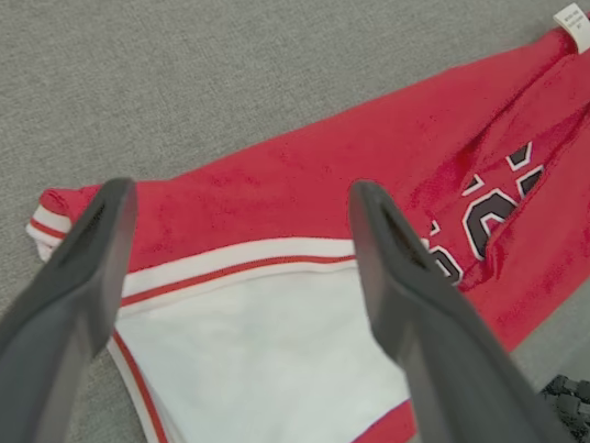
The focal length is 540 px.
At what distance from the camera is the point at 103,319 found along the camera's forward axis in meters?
0.08

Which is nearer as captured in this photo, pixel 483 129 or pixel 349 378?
pixel 349 378

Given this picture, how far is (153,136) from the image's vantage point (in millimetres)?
264

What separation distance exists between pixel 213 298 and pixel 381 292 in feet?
0.54

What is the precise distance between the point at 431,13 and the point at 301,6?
0.311 ft

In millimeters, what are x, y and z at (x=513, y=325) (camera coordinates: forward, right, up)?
(330, 124, -59)

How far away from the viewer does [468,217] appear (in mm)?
333

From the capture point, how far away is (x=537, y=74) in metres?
0.36

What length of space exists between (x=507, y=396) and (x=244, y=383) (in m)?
0.19

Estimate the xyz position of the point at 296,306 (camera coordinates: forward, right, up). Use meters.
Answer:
(0.262, 0.000, -0.040)

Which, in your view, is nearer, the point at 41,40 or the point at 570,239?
the point at 41,40

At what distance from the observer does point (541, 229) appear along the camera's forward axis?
1.140 ft

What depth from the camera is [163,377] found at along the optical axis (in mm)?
227

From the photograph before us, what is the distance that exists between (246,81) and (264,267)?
108 mm

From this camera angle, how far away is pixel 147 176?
0.850 feet

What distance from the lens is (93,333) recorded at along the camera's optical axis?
81 mm

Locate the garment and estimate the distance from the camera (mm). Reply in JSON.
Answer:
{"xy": [404, 152], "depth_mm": 300}

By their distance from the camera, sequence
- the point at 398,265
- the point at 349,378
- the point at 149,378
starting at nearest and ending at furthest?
the point at 398,265, the point at 149,378, the point at 349,378
